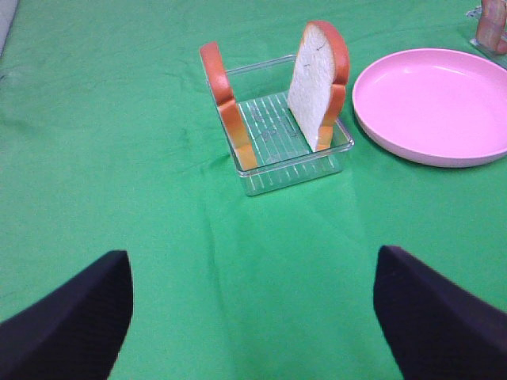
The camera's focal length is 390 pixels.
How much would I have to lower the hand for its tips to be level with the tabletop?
248 mm
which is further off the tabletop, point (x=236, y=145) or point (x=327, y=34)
point (x=327, y=34)
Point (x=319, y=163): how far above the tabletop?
20 mm
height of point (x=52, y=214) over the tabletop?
0 mm
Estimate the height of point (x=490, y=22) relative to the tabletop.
47 mm
